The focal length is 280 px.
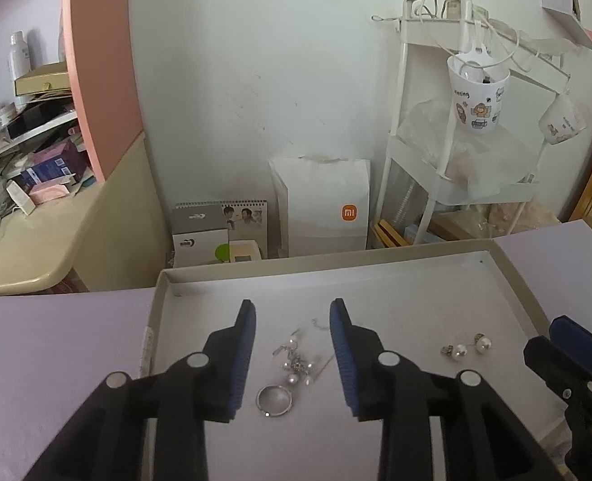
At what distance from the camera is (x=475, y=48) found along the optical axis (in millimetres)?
280

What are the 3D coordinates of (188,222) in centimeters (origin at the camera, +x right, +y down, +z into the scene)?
(-17.6, -2.9, 42.9)

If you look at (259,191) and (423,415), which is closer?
(423,415)

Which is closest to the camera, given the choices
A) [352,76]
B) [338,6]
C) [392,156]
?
[338,6]

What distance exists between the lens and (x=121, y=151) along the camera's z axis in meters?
0.412

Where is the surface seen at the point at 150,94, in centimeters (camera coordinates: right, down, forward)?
(-31.6, -32.0, 48.4)

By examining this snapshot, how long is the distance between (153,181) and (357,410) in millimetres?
676

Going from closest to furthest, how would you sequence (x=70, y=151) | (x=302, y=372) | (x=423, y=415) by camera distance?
(x=423, y=415), (x=302, y=372), (x=70, y=151)

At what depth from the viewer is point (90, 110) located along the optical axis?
0.290 metres

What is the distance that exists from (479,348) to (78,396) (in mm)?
297

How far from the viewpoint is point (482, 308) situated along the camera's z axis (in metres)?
0.193

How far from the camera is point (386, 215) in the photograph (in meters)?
0.761

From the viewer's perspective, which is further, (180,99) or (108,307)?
(180,99)

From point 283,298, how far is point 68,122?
500mm

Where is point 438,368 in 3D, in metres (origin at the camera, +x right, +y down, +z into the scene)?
(0.099, 0.089, 0.159)

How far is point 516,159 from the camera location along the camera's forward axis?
378mm

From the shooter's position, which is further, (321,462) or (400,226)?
(400,226)

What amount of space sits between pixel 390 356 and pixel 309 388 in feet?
0.309

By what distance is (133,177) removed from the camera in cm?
47.2

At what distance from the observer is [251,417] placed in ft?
0.452

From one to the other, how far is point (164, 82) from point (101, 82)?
194 millimetres

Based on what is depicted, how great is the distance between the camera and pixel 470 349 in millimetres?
167

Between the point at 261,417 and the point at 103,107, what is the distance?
0.470 m
